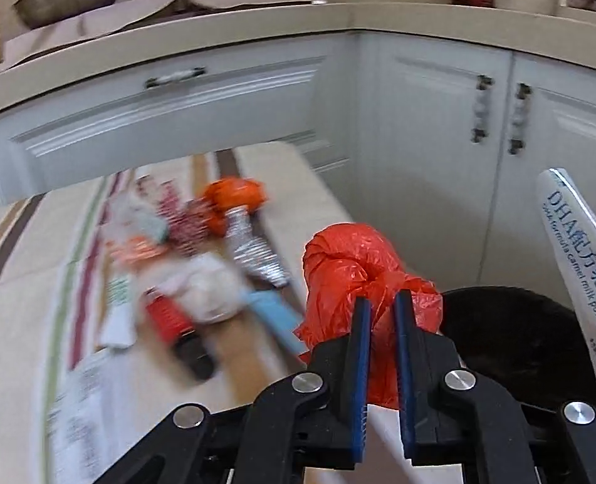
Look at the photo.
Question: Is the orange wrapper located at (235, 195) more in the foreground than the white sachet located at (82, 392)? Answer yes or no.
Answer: no

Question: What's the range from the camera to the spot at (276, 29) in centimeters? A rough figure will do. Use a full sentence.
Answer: The distance between the lens and the spot at (276, 29) is 67 centimeters.

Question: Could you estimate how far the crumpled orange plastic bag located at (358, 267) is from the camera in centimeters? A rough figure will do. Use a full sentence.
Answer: The distance between the lens and the crumpled orange plastic bag located at (358, 267) is 15 centimeters.

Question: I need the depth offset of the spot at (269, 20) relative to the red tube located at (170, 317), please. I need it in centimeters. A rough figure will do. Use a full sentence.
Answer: The additional distance from the camera to the spot at (269, 20), beyond the red tube located at (170, 317), is 43 centimeters.

